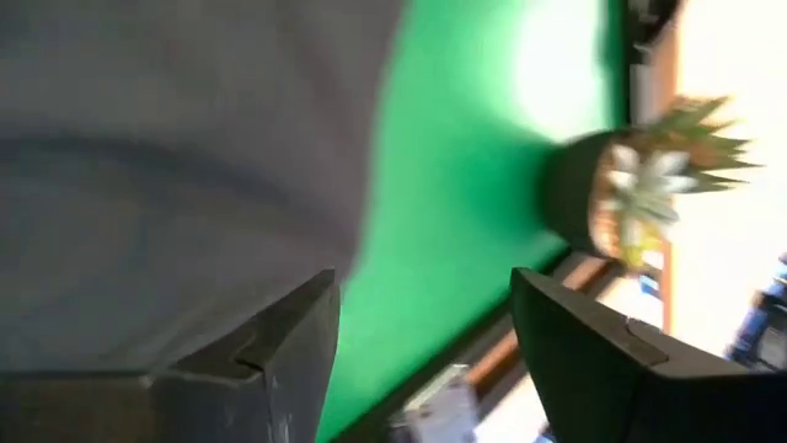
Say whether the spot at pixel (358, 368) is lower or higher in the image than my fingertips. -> lower
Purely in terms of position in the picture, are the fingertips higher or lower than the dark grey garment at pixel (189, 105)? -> lower
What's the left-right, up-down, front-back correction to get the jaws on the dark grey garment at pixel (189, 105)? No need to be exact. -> 10 cm to the left, 4 cm up and 8 cm forward
